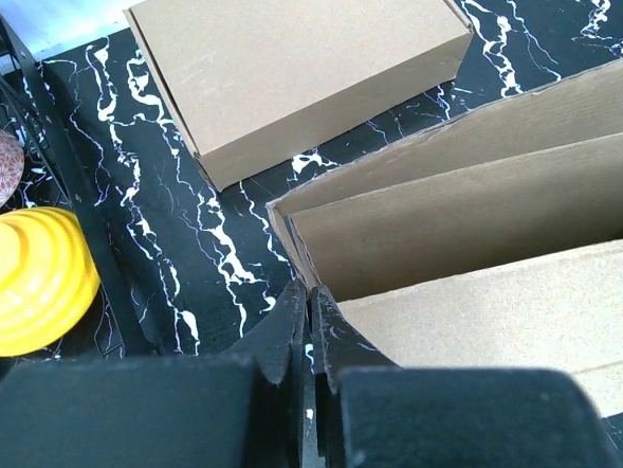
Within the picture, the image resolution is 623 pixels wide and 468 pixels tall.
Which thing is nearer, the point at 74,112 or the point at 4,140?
the point at 4,140

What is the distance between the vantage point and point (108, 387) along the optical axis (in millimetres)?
33

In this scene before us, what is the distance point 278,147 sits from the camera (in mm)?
365

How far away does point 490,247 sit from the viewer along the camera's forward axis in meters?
0.21

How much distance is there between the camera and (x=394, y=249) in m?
0.20

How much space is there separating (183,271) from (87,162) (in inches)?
6.11

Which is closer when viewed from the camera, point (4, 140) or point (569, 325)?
point (569, 325)

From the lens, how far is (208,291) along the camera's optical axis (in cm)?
35.2

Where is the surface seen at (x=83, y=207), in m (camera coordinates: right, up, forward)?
(-0.188, 0.022, 0.341)

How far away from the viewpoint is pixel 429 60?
361mm

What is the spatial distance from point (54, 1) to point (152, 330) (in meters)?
0.36

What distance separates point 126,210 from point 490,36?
1.318 feet

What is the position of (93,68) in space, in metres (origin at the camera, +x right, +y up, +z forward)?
(-0.233, 0.177, 0.444)

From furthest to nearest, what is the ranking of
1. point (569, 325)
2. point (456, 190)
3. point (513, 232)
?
point (513, 232), point (456, 190), point (569, 325)

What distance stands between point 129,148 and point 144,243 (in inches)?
4.01

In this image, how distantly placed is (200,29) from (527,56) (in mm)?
319

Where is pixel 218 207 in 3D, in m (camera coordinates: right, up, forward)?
(-0.085, 0.025, 0.378)

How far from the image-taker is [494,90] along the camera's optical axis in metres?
0.40

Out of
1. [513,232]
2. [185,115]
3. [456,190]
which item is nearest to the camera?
[456,190]

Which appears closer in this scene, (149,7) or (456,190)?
(456,190)

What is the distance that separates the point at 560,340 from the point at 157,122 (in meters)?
0.39

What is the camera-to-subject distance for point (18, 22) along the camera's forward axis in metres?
0.44

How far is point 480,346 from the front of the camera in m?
0.15
